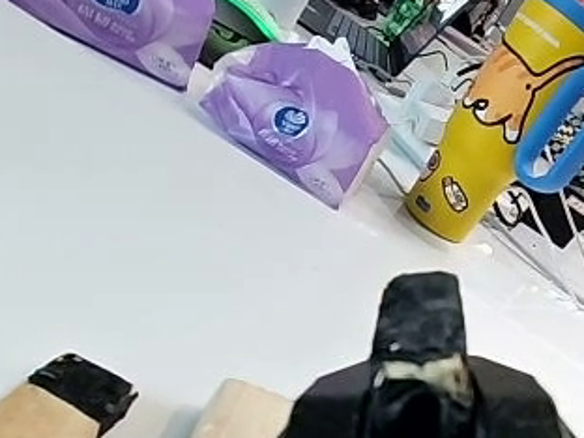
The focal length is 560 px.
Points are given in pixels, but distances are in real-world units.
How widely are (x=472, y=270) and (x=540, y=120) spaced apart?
134 millimetres

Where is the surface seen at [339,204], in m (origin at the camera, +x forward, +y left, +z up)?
(0.437, -0.036, 0.011)

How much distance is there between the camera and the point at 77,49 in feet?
1.401

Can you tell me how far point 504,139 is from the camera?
0.472 meters

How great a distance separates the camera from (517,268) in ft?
1.809

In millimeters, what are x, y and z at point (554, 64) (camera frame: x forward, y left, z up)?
(444, -205, 122)

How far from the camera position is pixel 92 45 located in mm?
456

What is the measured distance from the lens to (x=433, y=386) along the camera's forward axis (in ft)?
0.230

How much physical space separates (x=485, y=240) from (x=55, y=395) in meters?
0.487

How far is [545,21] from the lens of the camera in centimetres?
44.6

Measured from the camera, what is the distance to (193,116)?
44.2 cm

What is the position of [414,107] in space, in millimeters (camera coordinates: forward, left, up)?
(681, -143, 129)

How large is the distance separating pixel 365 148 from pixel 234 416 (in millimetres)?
278

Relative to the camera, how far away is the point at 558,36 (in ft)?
1.445

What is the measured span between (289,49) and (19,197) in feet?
0.817

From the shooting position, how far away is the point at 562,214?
727 mm

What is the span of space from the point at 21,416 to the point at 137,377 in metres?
0.047

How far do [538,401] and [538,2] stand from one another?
1.508ft
